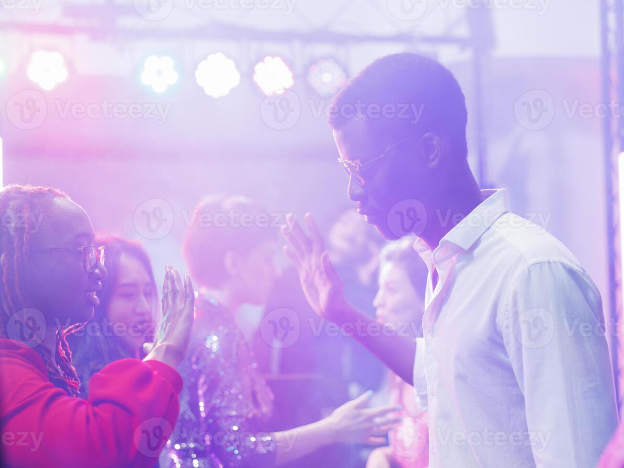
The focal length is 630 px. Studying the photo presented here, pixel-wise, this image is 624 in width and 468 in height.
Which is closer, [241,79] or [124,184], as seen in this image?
[241,79]

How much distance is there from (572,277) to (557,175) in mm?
6283

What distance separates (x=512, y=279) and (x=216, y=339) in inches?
55.2

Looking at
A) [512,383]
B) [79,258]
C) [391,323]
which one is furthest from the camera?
[391,323]

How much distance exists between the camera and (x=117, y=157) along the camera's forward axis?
23.6ft

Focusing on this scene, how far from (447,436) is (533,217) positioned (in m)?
5.78

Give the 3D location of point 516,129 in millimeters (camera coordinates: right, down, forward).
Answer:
(2412, -1232, 7390)

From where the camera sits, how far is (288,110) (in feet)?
22.1

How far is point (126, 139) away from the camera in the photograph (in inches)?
282

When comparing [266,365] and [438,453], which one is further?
[266,365]

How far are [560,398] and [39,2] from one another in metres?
5.17

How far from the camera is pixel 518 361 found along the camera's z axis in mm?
1287

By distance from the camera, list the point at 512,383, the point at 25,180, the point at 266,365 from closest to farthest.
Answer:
the point at 512,383 → the point at 266,365 → the point at 25,180

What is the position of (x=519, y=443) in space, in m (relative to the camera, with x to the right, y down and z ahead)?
(0.43, 0.44, 1.31)

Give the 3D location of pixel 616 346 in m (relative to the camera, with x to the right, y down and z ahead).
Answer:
(1.93, 0.72, 3.97)

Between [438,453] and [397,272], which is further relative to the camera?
[397,272]

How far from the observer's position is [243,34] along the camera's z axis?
5169 millimetres

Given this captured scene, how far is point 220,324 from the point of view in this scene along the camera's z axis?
249cm

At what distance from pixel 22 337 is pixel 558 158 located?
672cm

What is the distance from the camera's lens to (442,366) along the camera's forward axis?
1457mm

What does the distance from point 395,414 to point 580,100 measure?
16.1ft

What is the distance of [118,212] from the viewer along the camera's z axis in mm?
7262

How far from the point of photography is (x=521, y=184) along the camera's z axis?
731 centimetres
